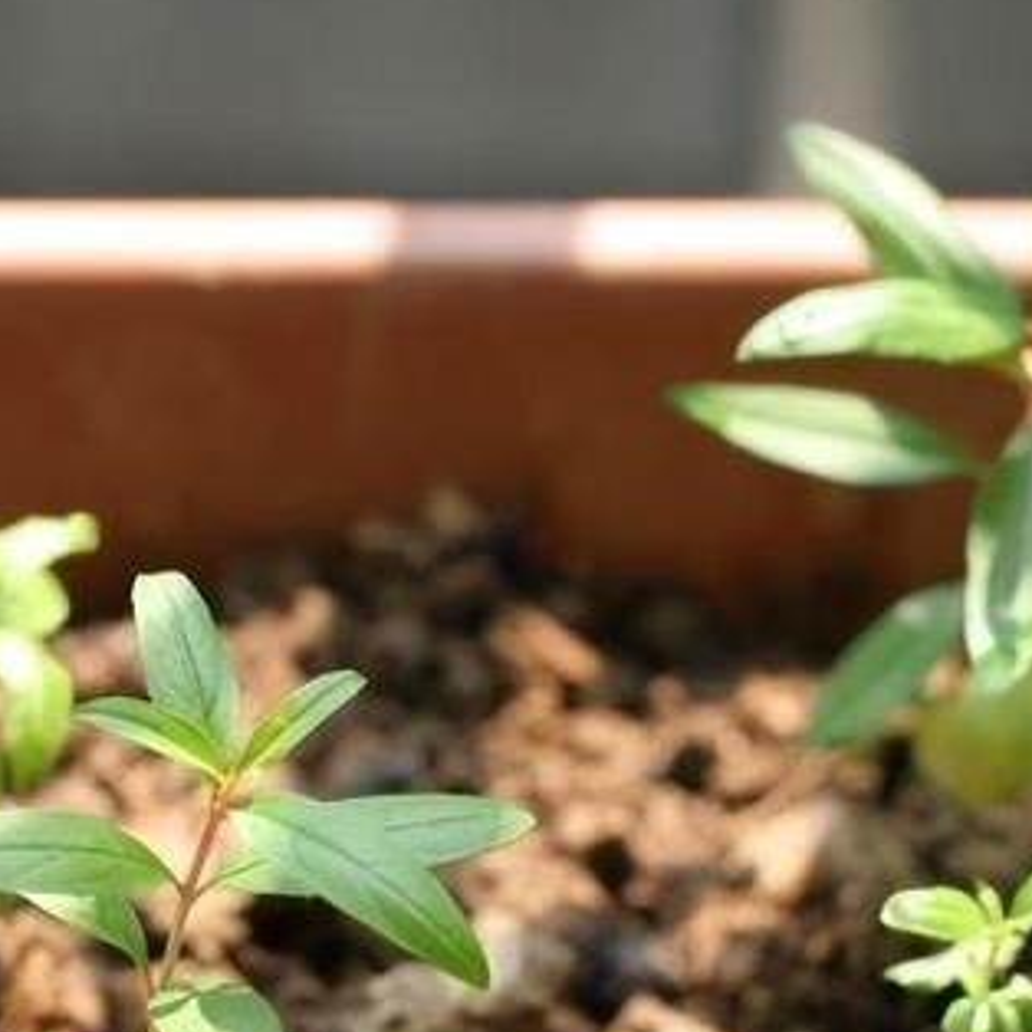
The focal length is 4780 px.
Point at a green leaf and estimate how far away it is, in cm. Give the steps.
Location: (386, 816)
Endpoints: (225, 866), (530, 816)
Apparent size = sqrt((530 - 225)**2 + (866 - 816)**2) = 309 px
Real size ~ 3.0 cm
Distance from the camera = focal length * real size / apparent size = 4780 * 3.0 / 309 = 46.4 cm
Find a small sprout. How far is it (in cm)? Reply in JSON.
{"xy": [182, 1004], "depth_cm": 45.5}
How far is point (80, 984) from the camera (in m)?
0.527
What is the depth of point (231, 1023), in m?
0.451
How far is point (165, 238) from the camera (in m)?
0.576
